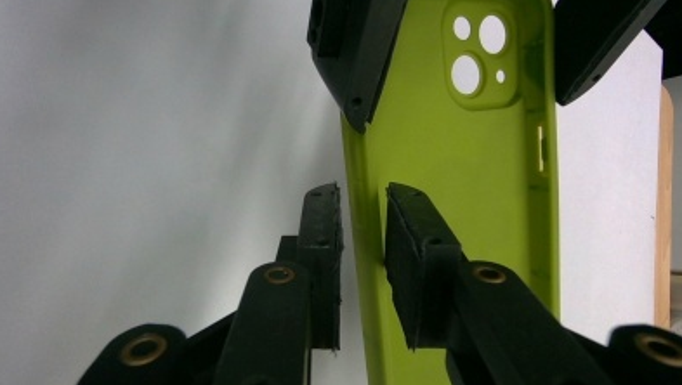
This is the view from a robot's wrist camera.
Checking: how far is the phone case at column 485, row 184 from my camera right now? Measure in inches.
5.2 in or so.
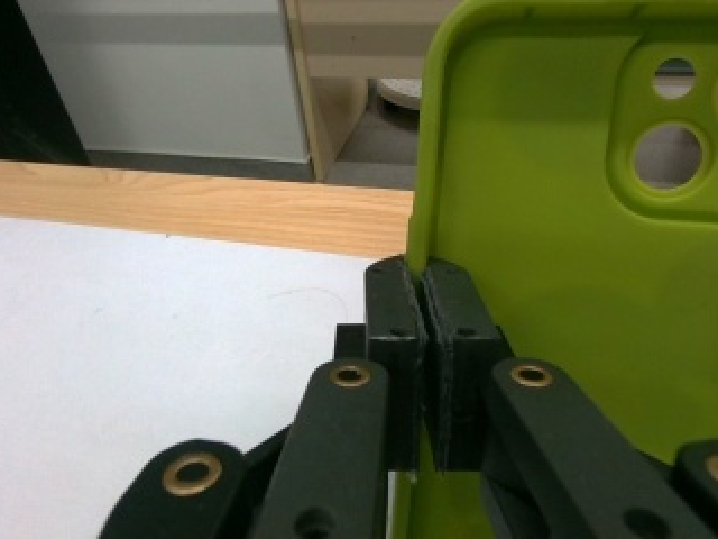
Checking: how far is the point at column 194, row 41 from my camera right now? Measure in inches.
51.1 in or so.
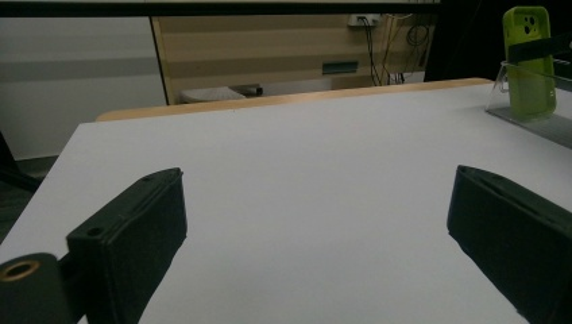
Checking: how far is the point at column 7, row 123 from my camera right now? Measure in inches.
47.9 in or so.
